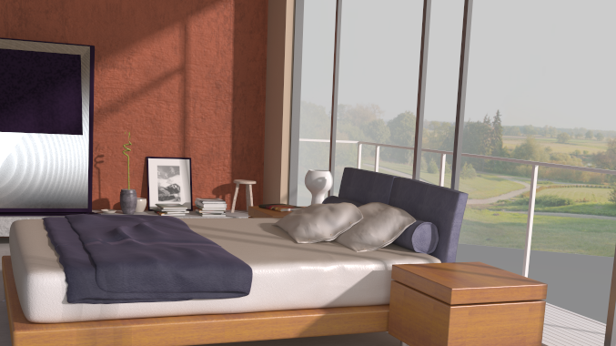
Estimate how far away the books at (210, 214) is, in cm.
833.3
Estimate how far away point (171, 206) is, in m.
8.16
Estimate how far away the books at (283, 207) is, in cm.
659.4
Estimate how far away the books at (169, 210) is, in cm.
818.7
